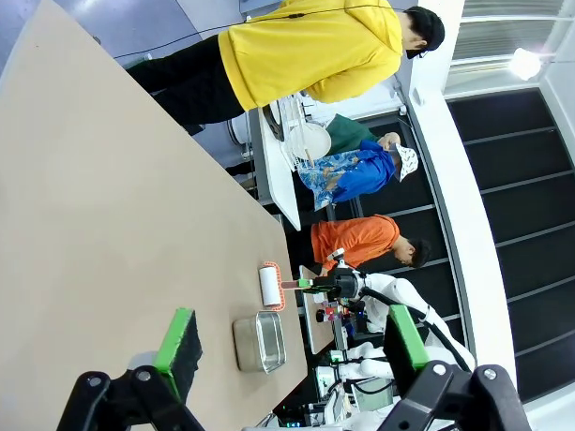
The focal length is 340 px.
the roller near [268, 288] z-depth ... 890 mm
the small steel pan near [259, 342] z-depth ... 613 mm
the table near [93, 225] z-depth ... 336 mm
